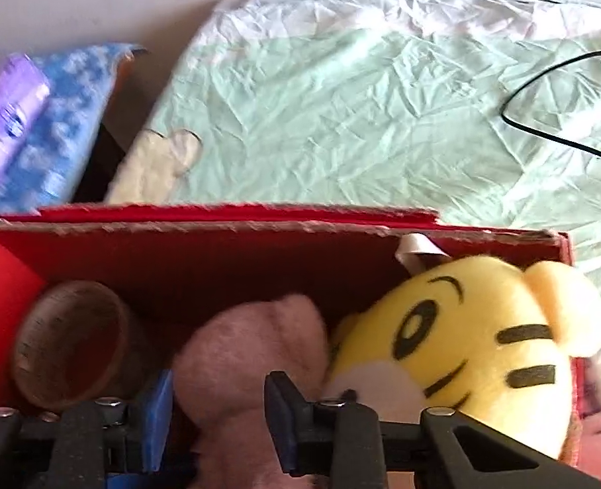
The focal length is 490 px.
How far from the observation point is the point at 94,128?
46.8 centimetres

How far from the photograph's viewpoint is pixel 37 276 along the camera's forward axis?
27.7cm

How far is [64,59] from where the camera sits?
538 mm

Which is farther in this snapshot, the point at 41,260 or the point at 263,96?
the point at 263,96

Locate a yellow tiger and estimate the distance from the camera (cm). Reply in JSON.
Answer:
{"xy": [470, 358], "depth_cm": 13.0}

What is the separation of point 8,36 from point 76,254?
0.606 metres

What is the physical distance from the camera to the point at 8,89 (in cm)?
44.4

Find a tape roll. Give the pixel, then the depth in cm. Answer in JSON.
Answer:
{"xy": [73, 346], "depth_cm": 30.4}

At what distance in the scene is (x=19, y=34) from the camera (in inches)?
24.14

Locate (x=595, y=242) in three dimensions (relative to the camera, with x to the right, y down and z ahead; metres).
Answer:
(0.202, -0.003, 0.293)

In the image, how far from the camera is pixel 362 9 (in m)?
0.444

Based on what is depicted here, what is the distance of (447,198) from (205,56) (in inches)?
10.94

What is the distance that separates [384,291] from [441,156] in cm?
17.8

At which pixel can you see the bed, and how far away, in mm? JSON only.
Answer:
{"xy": [351, 107], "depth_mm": 388}

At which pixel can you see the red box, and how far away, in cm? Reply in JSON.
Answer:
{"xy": [191, 225], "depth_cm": 19.5}

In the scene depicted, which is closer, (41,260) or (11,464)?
(11,464)

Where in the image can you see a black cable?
(572, 143)

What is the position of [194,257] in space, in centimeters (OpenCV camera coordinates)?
(-4.7, 0.6, 21.7)

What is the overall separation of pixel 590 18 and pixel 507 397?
43.2 centimetres

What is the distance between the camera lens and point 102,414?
0.085 meters

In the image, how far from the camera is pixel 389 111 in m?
0.379

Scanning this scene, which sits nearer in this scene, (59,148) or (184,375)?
(184,375)
